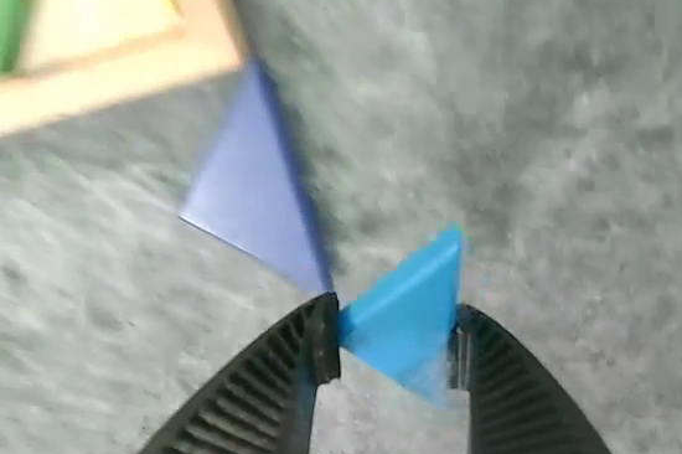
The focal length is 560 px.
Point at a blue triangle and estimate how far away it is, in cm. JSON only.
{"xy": [249, 200], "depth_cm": 15.0}
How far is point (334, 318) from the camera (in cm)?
12.1
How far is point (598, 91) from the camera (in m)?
0.142
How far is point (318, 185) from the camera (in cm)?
15.8
